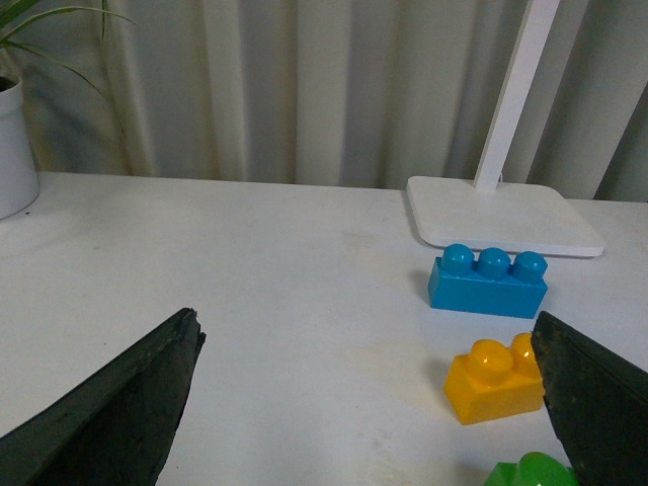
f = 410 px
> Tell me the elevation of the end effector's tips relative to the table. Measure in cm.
17.7
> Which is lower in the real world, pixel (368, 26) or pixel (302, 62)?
pixel (302, 62)
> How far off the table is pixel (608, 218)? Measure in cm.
0.0
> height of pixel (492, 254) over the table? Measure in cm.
5.7
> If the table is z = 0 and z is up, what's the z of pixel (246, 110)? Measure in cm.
9.4
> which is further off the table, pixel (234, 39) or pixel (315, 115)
pixel (234, 39)
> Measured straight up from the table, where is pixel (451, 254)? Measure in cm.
5.5
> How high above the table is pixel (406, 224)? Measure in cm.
0.0
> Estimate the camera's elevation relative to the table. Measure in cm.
24.7
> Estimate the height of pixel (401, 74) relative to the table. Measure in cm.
14.6
